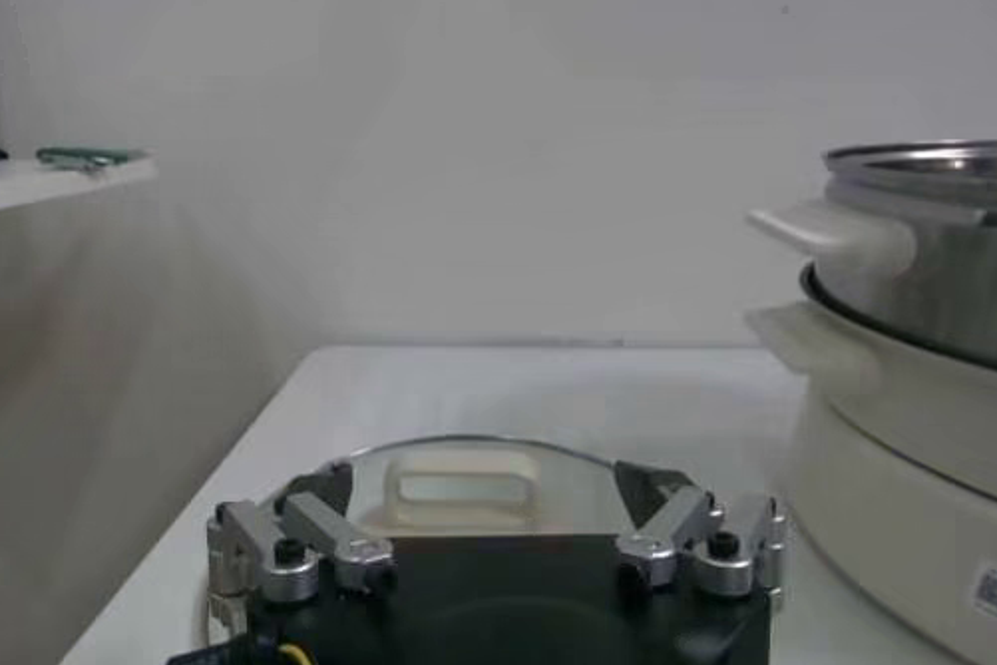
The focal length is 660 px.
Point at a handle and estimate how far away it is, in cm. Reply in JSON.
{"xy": [854, 241], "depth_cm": 29.4}
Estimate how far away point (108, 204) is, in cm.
69.9
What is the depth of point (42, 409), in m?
0.78
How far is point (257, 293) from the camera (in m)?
0.71
